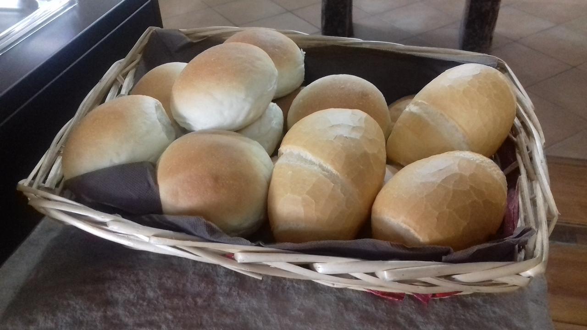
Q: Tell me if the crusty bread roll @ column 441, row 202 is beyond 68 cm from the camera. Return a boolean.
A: false
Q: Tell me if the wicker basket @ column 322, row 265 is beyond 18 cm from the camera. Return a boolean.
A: true
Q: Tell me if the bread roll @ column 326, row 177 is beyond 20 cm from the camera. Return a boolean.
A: true
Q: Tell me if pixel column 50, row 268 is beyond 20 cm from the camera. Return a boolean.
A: true
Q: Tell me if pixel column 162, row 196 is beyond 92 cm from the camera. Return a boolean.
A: false
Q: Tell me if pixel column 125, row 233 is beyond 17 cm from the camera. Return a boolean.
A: true
